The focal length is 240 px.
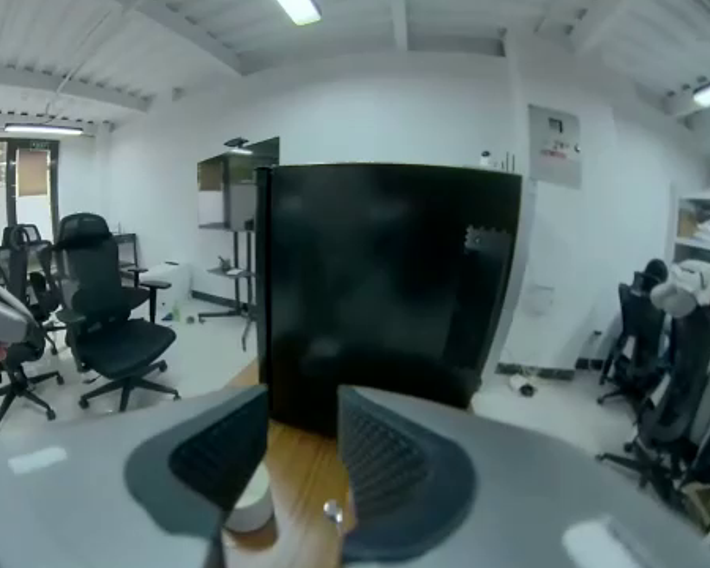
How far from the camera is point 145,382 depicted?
102.5 centimetres

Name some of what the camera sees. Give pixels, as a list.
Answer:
- cup (253, 497)

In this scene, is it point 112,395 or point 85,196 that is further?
point 85,196

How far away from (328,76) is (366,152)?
34.12 inches

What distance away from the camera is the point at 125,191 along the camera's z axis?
259.5 centimetres

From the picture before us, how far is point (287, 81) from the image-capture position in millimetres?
1841

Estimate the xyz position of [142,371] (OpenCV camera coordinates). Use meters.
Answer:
(-1.396, 0.625, 1.150)

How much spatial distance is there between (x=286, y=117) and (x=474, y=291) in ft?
7.925

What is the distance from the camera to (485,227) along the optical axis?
29.5cm

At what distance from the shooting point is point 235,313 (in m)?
2.226

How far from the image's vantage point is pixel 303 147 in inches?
77.62

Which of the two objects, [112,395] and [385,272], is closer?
[385,272]

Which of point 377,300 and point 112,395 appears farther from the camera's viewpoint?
point 112,395

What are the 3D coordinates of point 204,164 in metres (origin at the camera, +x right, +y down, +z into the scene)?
(-1.444, -1.201, 1.874)

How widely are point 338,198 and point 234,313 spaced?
2.302 metres

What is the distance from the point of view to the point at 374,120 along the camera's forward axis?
1.805 m

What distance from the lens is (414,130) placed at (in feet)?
5.782

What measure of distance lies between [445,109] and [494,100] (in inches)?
16.91
